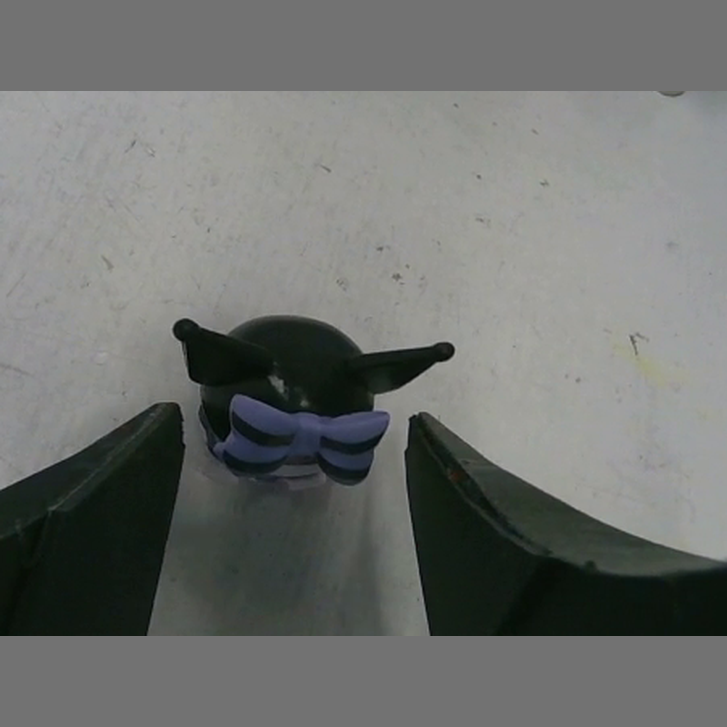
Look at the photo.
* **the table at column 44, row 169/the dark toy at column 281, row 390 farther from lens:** the table
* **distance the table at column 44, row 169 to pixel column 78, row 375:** 2 inches
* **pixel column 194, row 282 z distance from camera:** 7 inches
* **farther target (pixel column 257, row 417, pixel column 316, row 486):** pixel column 316, row 486
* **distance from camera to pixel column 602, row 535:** 3 inches
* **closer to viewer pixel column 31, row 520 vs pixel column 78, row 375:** pixel column 31, row 520
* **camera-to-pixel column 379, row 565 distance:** 6 inches
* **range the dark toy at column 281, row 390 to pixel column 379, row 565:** 3 inches
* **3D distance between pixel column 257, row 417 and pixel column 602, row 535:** 2 inches
